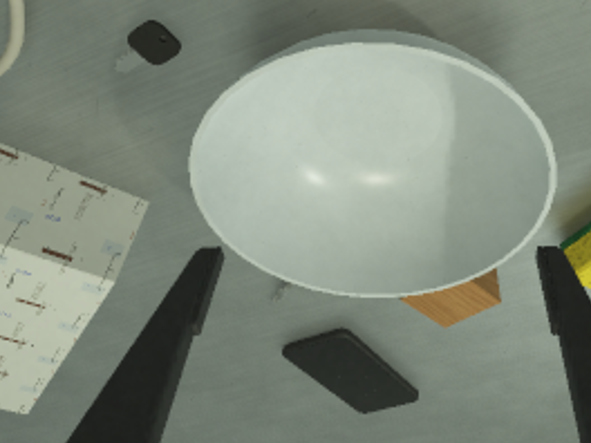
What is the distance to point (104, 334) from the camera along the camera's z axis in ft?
1.823

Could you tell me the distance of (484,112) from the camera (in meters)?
0.296

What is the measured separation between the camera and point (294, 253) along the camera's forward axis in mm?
356

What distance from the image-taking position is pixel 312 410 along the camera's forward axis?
0.640 meters

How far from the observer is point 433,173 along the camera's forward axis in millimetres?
347

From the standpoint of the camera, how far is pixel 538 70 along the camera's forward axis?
289 millimetres

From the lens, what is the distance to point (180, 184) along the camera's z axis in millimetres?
397
